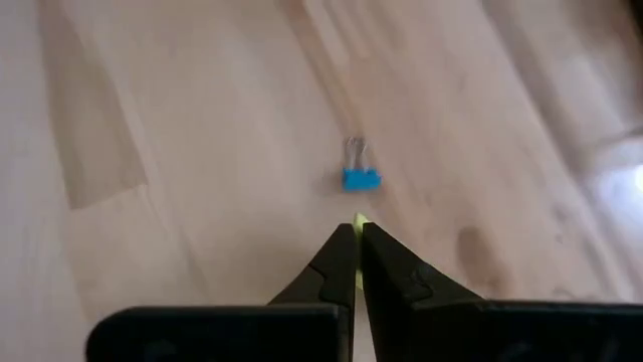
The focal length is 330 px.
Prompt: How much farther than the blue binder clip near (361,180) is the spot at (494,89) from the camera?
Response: 2.1 centimeters

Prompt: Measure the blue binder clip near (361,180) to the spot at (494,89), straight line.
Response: 8.5 centimeters

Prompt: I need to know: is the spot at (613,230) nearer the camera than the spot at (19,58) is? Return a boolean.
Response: false

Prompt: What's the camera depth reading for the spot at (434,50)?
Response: 15.9 centimeters

